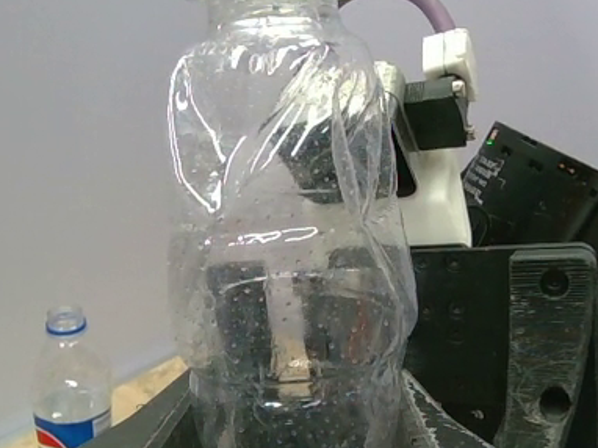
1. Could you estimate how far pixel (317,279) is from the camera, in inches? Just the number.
4.1
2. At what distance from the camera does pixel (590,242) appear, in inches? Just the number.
9.9
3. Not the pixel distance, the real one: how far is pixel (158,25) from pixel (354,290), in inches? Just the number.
29.2
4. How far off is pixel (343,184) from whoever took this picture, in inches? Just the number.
4.2
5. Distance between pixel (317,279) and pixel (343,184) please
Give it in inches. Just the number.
0.7
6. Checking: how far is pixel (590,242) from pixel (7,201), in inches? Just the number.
23.3
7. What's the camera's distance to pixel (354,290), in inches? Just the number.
4.2
